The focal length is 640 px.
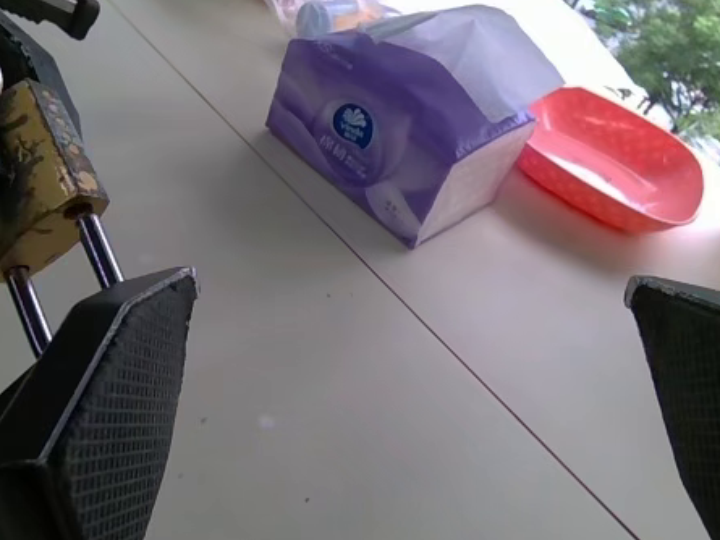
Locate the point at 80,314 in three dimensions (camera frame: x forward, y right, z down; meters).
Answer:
(0.075, -0.034, 0.005)

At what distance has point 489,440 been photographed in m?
0.28

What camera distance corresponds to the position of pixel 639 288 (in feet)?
0.33

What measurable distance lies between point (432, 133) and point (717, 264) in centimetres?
25.6

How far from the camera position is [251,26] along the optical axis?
48.6 cm

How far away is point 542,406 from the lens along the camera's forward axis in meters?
0.31

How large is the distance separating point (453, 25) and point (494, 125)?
0.184ft

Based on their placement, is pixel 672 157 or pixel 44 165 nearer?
pixel 44 165

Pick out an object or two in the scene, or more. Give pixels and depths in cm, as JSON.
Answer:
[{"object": "purple tissue pack", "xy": [400, 120], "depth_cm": 32.5}]

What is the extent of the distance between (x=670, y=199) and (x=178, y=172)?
34.6 cm

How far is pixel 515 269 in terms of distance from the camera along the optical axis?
37.5cm

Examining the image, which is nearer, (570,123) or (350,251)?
(350,251)

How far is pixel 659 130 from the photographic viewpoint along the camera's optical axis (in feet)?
1.61

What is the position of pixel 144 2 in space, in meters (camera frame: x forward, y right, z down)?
(0.467, -0.161, -0.201)

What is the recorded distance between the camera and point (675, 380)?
91 mm

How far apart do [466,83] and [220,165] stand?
0.469ft

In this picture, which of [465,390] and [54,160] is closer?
[54,160]

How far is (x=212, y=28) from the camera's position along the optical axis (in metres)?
0.47
